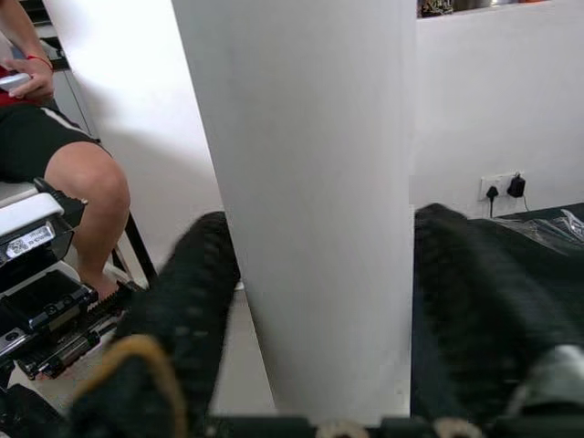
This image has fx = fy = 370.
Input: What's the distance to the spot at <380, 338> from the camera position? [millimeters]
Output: 78
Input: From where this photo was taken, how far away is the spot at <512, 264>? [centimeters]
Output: 6.6
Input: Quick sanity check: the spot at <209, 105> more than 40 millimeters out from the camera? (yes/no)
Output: Yes.
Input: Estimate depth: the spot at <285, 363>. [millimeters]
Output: 84
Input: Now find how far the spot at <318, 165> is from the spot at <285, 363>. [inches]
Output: 1.9
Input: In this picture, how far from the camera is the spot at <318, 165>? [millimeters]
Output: 61
